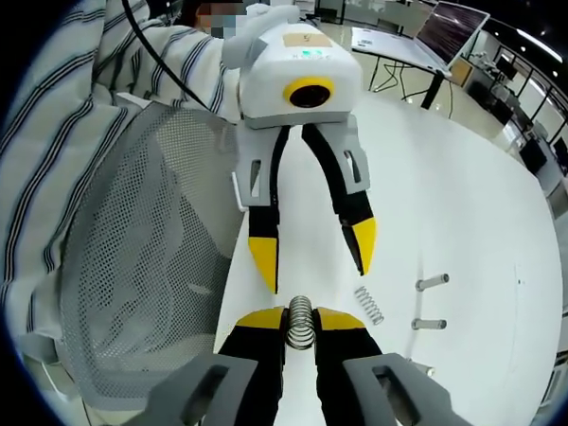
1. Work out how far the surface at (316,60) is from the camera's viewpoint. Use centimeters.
Approximately 7.4 cm.
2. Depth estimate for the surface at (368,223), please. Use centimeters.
Approximately 14.6 cm.
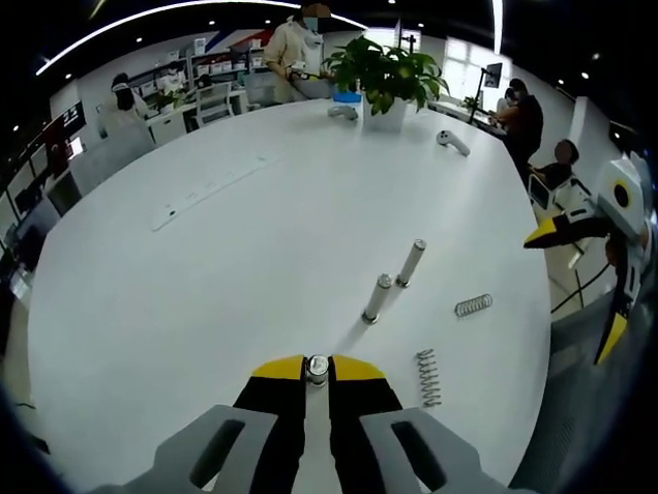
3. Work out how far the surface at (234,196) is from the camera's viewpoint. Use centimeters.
Approximately 32.9 cm.
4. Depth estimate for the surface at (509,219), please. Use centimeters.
Approximately 33.6 cm.
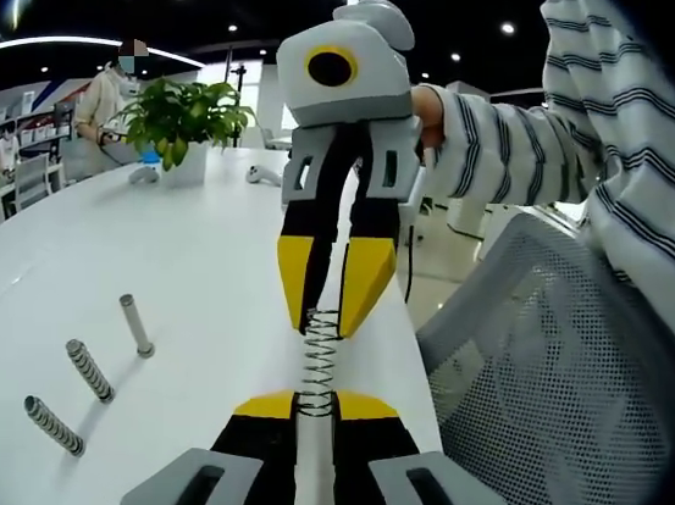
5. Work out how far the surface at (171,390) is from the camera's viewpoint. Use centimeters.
Approximately 14.0 cm.
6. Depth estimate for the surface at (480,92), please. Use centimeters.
Approximately 353.6 cm.
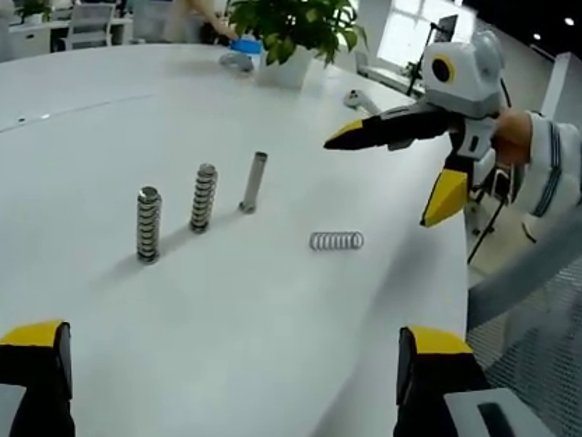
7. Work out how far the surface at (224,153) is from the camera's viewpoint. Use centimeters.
Approximately 35.4 cm.
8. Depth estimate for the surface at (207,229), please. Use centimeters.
Approximately 24.1 cm.
